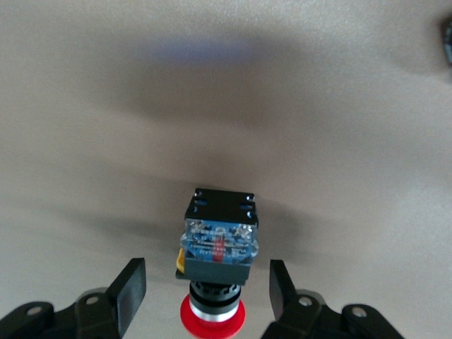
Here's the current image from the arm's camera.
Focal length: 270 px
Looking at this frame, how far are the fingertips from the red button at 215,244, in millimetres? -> Looks like 43 millimetres.
